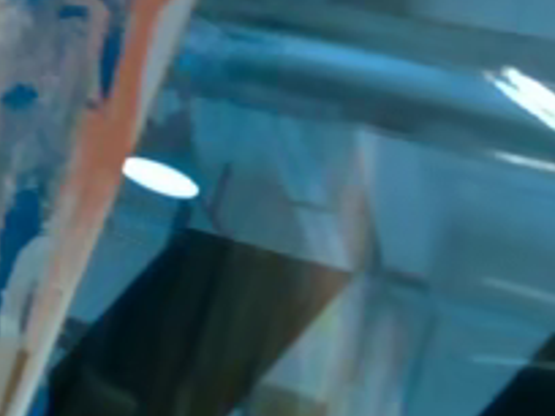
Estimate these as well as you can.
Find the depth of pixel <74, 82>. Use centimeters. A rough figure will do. It's 89 centimeters away.
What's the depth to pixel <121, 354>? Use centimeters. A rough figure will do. It's about 97 centimeters away.
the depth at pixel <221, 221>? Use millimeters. 1007 millimeters, roughly.
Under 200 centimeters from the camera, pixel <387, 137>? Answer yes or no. yes
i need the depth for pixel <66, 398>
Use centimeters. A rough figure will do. 96 centimeters.
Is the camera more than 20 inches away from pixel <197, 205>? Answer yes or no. yes
